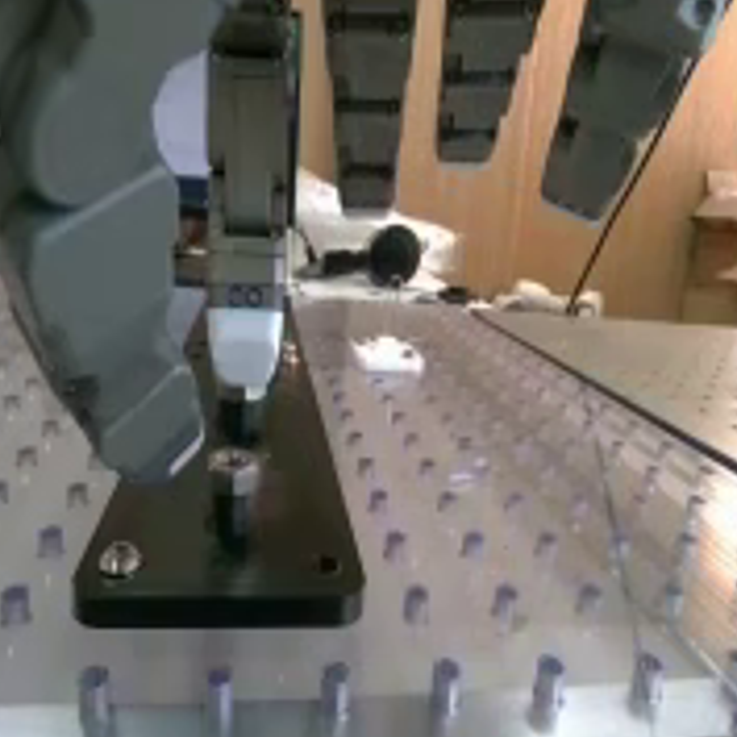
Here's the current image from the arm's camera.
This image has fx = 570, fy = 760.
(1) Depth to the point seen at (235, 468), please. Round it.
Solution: 15 cm
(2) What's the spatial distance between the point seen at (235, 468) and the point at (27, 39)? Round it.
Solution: 10 cm
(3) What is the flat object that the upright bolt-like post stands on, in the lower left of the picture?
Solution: A black rectangular plate
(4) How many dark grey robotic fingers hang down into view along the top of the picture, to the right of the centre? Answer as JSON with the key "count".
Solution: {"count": 3}
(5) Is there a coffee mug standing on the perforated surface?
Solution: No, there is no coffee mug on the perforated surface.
